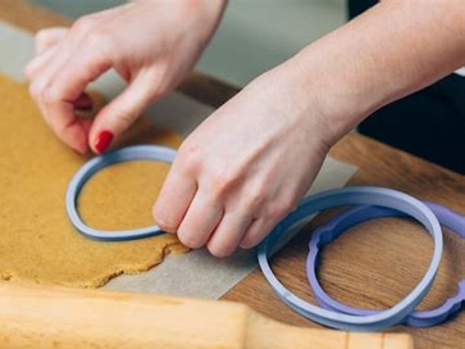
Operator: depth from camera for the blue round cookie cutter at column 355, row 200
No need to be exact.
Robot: 849 mm
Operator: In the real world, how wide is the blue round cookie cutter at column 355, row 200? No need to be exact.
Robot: 100 mm
